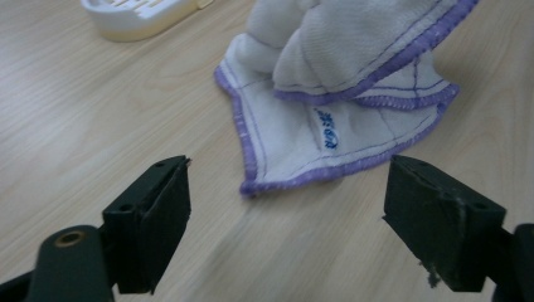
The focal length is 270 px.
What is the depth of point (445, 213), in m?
0.067
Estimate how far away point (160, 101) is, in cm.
17.8
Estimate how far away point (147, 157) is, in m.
0.153
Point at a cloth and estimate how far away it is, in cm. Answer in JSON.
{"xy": [315, 135], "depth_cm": 15.3}
